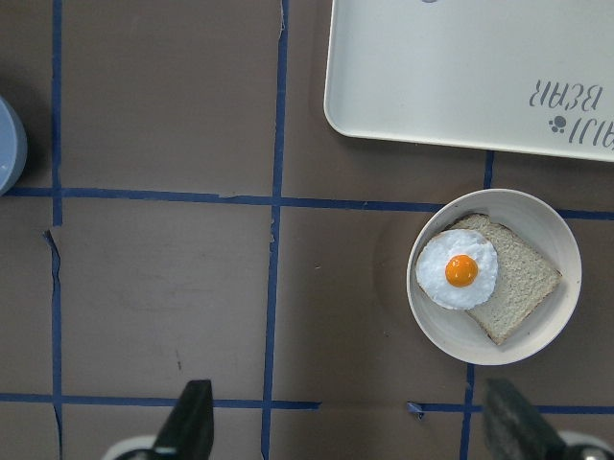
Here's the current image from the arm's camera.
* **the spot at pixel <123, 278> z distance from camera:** 50 cm
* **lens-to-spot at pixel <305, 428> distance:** 53 cm
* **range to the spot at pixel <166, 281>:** 51 cm
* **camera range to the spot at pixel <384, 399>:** 53 cm
